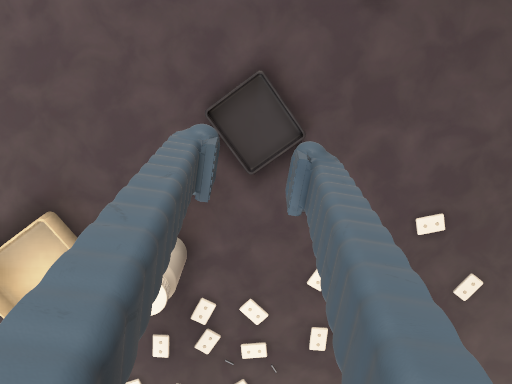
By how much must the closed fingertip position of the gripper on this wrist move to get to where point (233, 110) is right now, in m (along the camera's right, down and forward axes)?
(-0.023, -0.076, 0.184)

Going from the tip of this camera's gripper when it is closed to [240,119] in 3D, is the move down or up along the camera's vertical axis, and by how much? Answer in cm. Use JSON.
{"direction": "up", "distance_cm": 6.6}

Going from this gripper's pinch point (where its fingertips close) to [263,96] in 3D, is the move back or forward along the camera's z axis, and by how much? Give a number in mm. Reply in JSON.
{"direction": "forward", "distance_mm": 180}

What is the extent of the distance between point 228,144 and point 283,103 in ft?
0.249

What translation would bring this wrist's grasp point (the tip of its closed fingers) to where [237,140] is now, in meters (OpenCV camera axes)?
(-0.019, -0.043, 0.194)

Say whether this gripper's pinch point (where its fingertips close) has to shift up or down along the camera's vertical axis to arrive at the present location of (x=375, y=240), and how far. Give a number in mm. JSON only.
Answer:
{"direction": "down", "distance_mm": 34}

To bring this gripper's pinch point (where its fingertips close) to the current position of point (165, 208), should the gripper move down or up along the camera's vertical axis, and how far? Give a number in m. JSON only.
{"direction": "down", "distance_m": 0.022}

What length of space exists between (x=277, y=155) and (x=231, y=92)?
0.086 meters

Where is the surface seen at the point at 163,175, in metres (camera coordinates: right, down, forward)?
(-0.042, -0.007, 0.194)

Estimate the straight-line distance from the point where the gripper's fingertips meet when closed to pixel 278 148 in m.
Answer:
0.201

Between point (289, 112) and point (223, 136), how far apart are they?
0.256ft

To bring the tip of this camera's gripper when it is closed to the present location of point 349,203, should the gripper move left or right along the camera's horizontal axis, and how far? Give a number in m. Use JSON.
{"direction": "right", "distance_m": 0.045}

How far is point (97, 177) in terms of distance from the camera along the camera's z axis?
51.1 cm

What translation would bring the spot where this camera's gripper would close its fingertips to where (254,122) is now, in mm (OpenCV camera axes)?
(0, -63, 188)

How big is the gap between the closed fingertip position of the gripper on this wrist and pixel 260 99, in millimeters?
201

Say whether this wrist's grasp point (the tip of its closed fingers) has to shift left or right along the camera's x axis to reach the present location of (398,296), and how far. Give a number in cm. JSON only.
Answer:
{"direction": "right", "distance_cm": 4.1}

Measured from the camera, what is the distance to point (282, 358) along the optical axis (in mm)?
581

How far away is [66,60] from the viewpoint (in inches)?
18.69

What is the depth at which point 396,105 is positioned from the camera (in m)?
0.489

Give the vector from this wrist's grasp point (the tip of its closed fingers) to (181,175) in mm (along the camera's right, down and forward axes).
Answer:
(-33, 9, -102)
